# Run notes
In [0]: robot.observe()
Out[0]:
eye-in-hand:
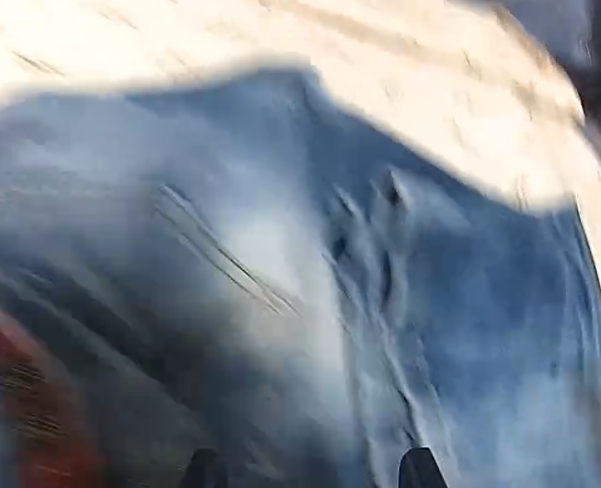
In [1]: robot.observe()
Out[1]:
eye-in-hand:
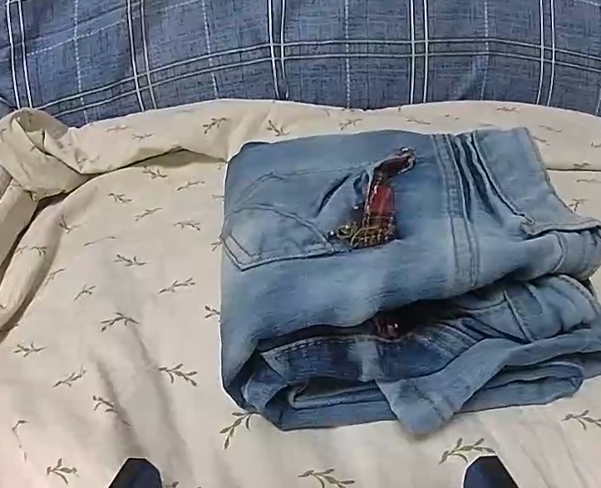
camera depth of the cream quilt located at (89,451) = 22.5 cm.
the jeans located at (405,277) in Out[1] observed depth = 23.2 cm.
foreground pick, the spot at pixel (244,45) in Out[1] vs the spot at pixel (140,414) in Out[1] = The spot at pixel (140,414) in Out[1].
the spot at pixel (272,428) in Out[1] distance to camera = 24.0 cm.
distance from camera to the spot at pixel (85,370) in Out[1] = 27.1 cm.
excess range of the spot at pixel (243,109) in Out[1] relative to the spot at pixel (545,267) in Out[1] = 28.1 cm.
